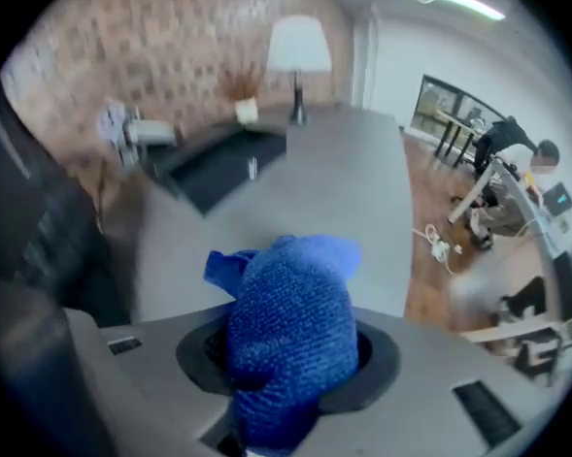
What distance separates pixel (x=398, y=190) from the camera? (in cm) Leave out the unit.
23.5
Between pixel (x=210, y=236) and pixel (x=375, y=281), which is at greater depth?
pixel (x=210, y=236)
Does the gap between the lens and pixel (x=190, y=267) exceed 10 centimeters?
Yes
camera to pixel (x=279, y=94) distance pls
(in cm) Leave out the unit.
95.6
